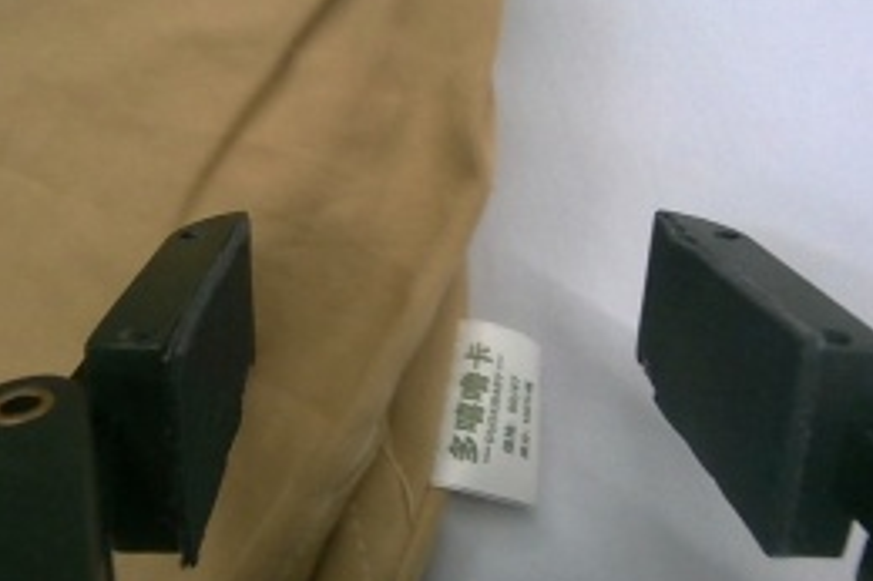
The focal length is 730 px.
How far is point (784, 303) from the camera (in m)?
0.07
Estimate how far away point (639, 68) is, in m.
0.14
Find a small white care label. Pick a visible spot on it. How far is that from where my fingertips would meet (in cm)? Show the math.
Where the fingertips would meet: at (438, 280), depth ≈ 11.2 cm
Small white care label: at (491, 414), depth ≈ 11.8 cm
Forward = object depth - fingertip depth = 11.8 - 11.2 = 0.6 cm
Right of the fingertips ≈ 0.9 cm
Down from the fingertips ≈ 2.2 cm
Straight-line distance = sqrt(forward^2 + right^2 + down^2) = sqrt(0.6^2 + 0.9^2 + 2.2^2) = 2.5 cm
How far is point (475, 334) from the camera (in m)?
0.12
